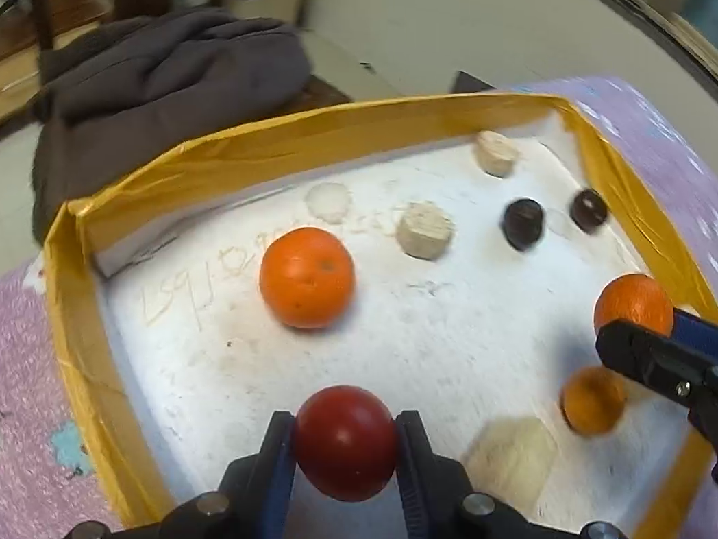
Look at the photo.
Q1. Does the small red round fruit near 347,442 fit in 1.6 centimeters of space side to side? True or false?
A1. false

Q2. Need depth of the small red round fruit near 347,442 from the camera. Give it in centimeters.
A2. 10 centimeters

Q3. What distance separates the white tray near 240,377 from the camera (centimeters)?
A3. 14 centimeters

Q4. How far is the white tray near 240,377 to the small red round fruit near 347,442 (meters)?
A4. 0.06 meters

